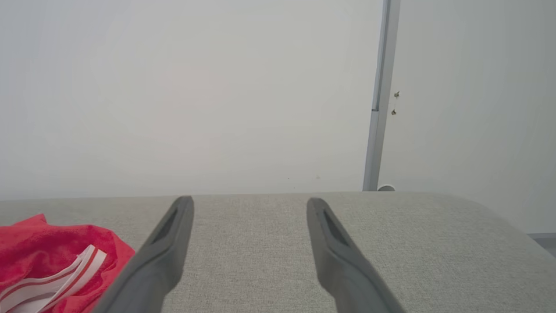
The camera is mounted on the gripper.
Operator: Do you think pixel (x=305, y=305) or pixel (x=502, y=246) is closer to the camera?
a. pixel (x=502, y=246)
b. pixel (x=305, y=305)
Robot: b
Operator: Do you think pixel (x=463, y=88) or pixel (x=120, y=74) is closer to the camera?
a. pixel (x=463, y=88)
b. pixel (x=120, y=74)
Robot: b
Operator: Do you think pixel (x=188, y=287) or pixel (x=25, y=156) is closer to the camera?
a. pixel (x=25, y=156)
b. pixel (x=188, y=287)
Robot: b
